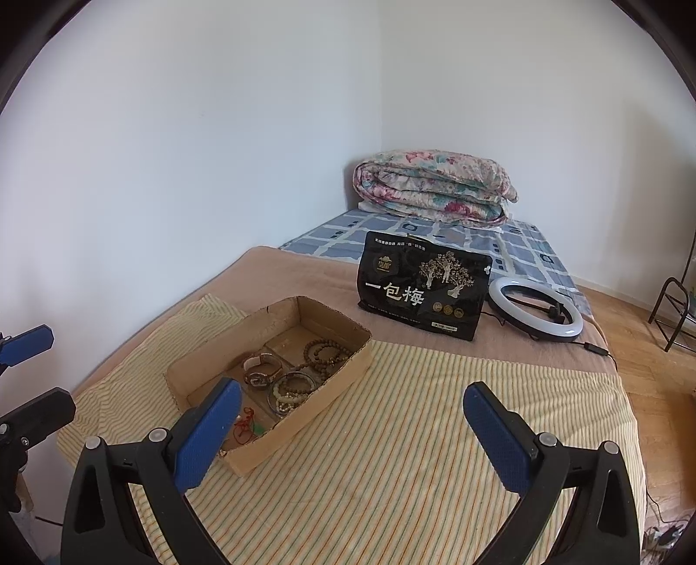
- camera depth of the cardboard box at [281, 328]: 44.6 centimetres
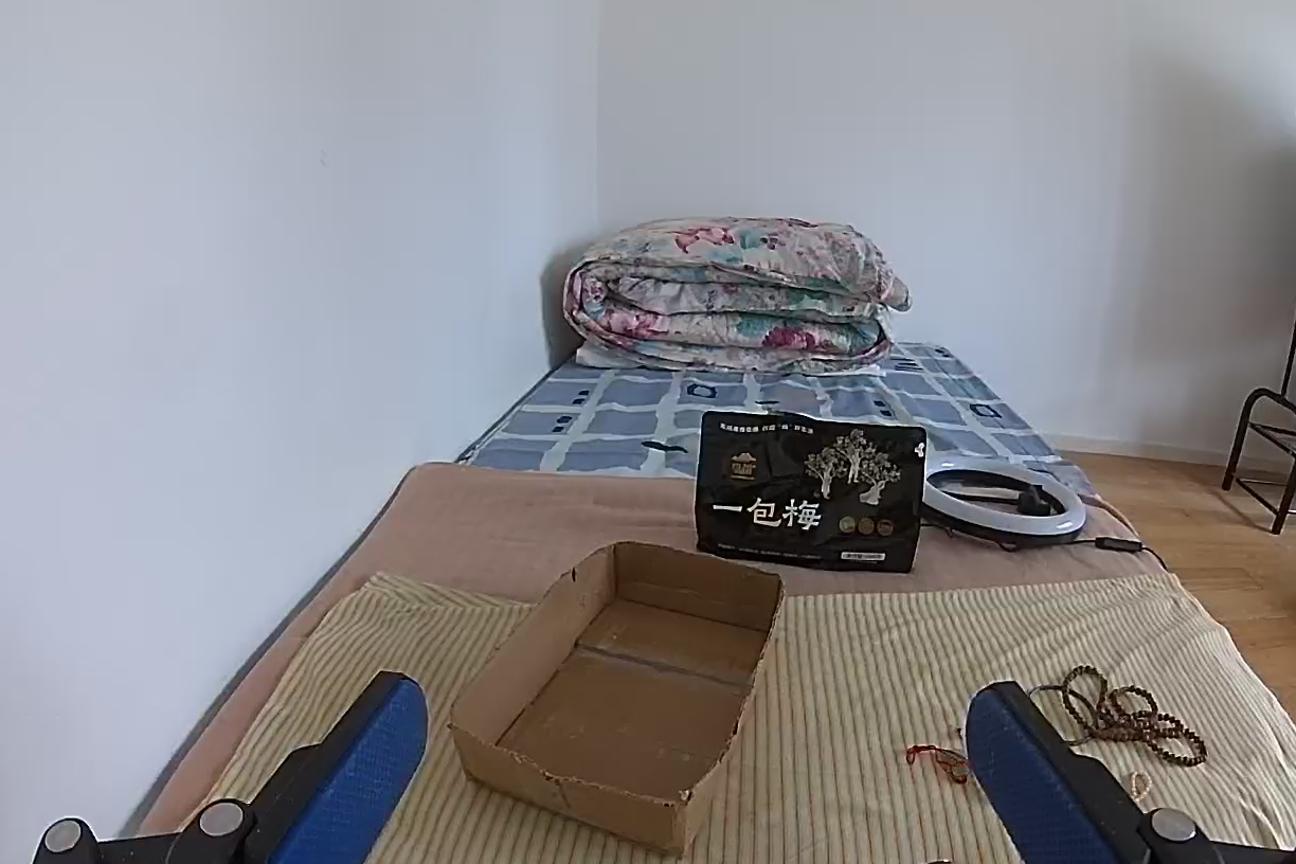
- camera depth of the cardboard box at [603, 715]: 46.6 centimetres
